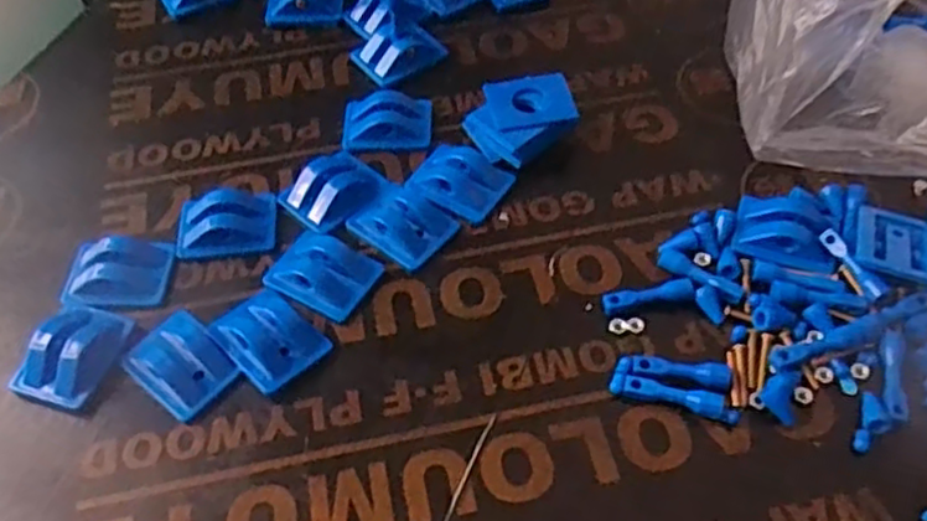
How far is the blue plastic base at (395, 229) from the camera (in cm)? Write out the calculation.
Edge pixels: (345, 223), (459, 227)
Physical size ≈ 5.3 cm
Size in pixels = √((459 - 345)² + (227 - 223)²) = 114 px
Focal length ≈ 800 px
Distance = focal length · physical size / size in pixels = 800 · 5.3 / 114 = 37.2 cm
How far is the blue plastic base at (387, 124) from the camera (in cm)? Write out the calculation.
Edge pixels: (344, 120), (432, 120)
Physical size ≈ 4.5 cm
Size in pixels = 432 - 344 = 88 px
Distance = focal length · physical size / size in pixels = 800 · 4.5 / 88 = 40.9 cm
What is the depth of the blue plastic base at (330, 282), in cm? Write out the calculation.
Edge pixels: (284, 252), (364, 298)
Physical size ≈ 4.0 cm
Size in pixels = √((364 - 284)² + (298 - 252)²) = 92 px
Distance = focal length · physical size / size in pixels = 800 · 4.0 / 92 = 34.8 cm
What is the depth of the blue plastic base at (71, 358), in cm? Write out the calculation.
Edge pixels: (94, 308), (46, 403)
Physical size ≈ 4.3 cm
Size in pixels = √((94 - 46)² + (403 - 308)²) = 106 px
Distance = focal length · physical size / size in pixels = 800 · 4.3 / 106 = 32.5 cm
